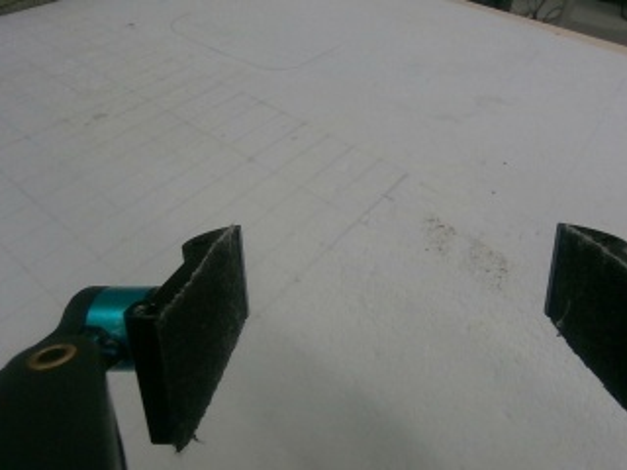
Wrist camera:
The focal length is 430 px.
[request] Next: the spot at column 294, row 85 or the spot at column 32, row 290, which is closer to the camera?
[reply] The spot at column 32, row 290
[request] Estimate depth: the spot at column 326, row 371.
[reply] 6.5 inches
[request] The spot at column 367, row 355 vs the spot at column 114, row 124: is the first one farther from the camera? Reply YES or NO.
[reply] NO
